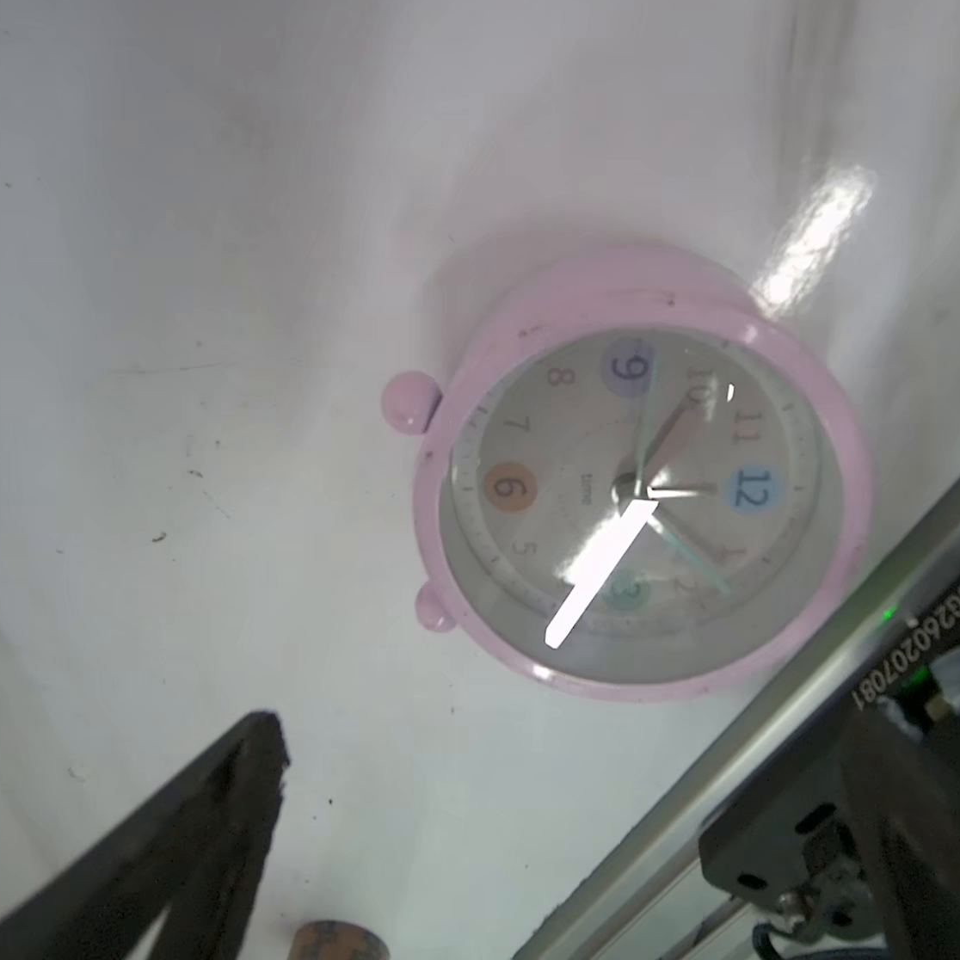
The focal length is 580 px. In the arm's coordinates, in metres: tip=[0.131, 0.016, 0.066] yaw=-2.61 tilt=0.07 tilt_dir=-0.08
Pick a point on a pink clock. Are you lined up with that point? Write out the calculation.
Pink clock: pixel (644, 477)
Spot straight below the gripper: (574, 586)
Gap right in the image ~ 0.015 m
Gap up in the image ~ 0.023 m
Image right, in the arm's axes = (cos(yaw), sin(yaw)) = (cos(-2.61), sin(-2.61)) = (-0.862, -0.507)
Image up, in the arm's axes = (-sin(yaw), cos(yaw)) = (0.507, -0.862)
Move = gap right * image right + gap up * image up = 0.015 * (-0.862, -0.507) + 0.023 * (0.507, -0.862) = (-0.001, -0.027) m
New position = tip + move = (0.131, 0.016) + (-0.001, -0.027) = (0.130, -0.011) m
Length of the move = sqrt((-0.001)**2 + (-0.027)**2) = 0.027 m
Lined up (within 0.02 m)? 0.027 >= 0.02, so no
